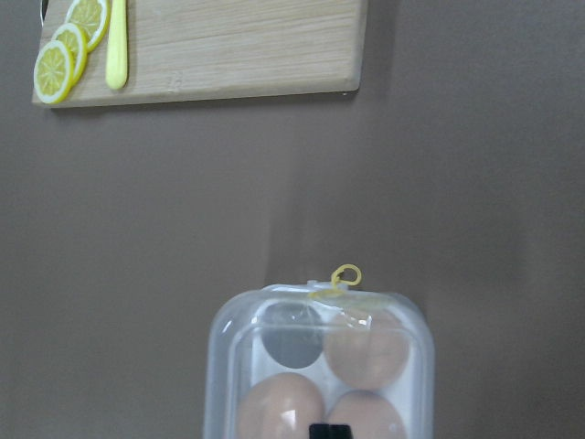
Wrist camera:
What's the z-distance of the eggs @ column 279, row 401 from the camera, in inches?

around 8.6 inches

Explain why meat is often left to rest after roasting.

Resting lets the juices settle back through the meat, so it stays moist when it is cut.

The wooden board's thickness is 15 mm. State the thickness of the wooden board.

15 mm.

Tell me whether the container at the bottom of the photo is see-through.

Yes, the container is made of clear plastic.

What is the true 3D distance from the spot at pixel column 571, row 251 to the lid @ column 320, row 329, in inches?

around 5.3 inches

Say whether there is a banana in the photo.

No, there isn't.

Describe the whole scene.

A clear plastic container holding three brownish eggs, with one empty spot, sits on a plain grey-brown surface. Behind it, at the top left, is a wooden board with lemon slices and a yellow handle on it.

